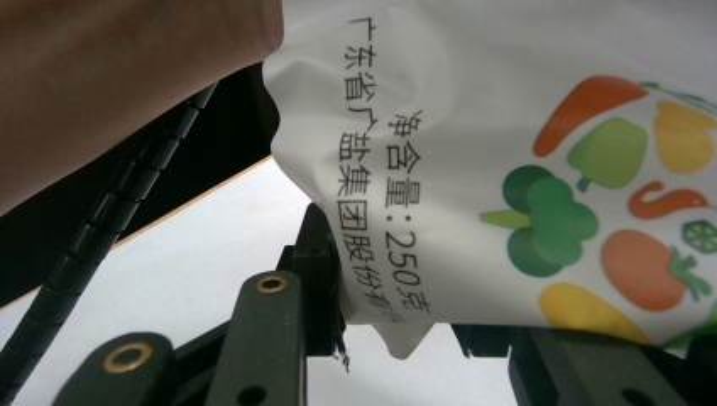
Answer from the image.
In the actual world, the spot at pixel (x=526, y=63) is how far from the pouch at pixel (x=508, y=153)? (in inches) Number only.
0.6
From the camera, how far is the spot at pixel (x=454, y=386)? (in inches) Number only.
7.7
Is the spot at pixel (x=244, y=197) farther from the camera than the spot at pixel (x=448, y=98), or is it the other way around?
spot at pixel (x=244, y=197)
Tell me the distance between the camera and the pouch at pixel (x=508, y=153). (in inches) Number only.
2.5
